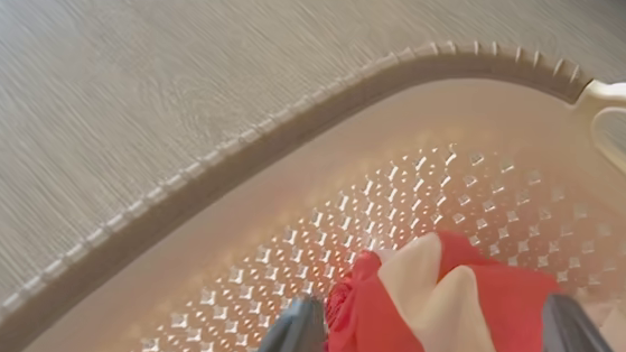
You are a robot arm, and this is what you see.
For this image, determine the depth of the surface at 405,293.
0.202 m
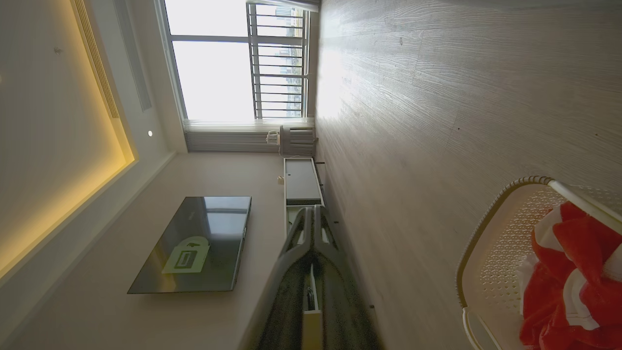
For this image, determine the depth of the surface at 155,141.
3.621 m
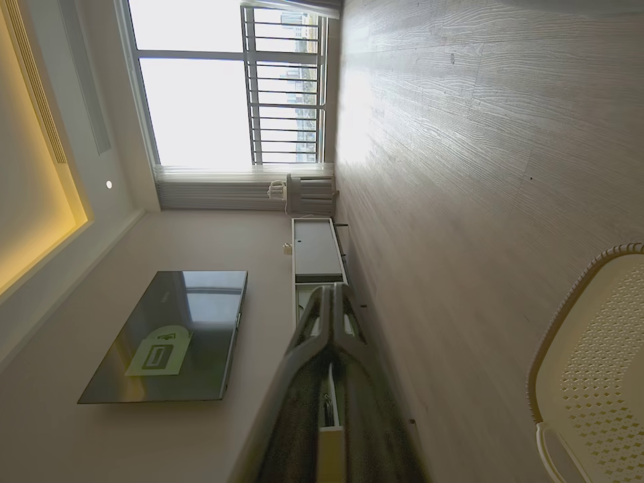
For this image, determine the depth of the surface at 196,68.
3.623 m
